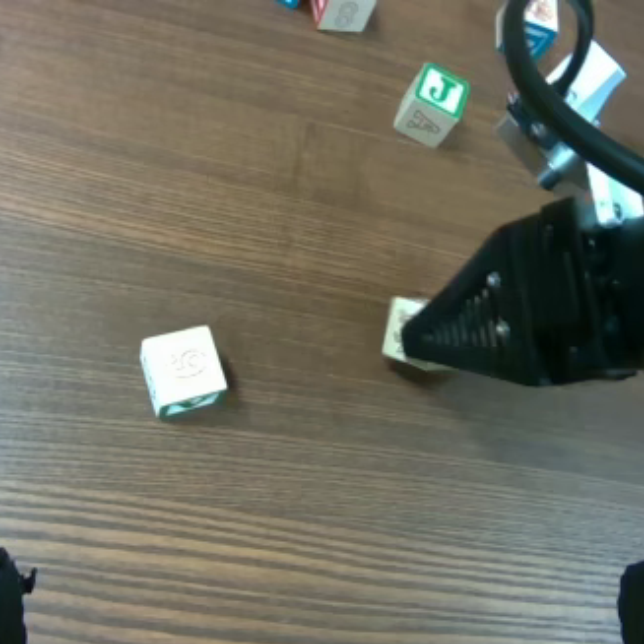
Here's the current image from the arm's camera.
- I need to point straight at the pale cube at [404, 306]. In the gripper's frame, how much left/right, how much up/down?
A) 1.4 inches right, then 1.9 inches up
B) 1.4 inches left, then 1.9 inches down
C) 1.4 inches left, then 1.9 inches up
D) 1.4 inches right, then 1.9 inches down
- D
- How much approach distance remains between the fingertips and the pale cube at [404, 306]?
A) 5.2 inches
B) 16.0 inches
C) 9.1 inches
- C
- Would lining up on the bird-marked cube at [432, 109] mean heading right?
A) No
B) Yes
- B
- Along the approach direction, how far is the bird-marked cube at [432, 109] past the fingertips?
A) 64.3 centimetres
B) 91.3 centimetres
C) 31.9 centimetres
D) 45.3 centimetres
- C
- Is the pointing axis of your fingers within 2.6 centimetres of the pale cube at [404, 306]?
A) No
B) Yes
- A
